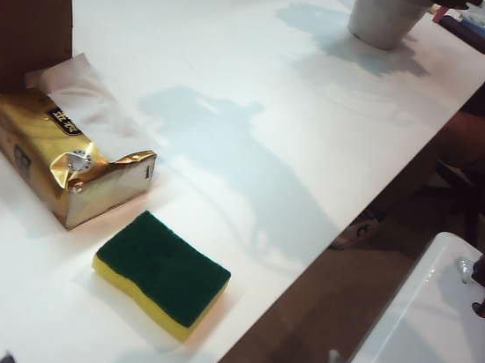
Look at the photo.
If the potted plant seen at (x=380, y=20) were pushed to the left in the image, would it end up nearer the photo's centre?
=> Yes
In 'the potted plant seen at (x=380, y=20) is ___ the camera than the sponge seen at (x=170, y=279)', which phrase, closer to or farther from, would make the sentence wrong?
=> Closer to
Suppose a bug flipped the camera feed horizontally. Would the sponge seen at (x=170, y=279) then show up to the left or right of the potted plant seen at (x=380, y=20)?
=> Right
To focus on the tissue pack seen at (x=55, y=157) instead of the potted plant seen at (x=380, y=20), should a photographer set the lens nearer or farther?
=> Nearer
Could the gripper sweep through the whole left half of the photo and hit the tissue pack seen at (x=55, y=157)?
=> Yes
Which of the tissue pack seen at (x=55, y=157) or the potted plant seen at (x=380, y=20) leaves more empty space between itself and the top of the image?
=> The tissue pack
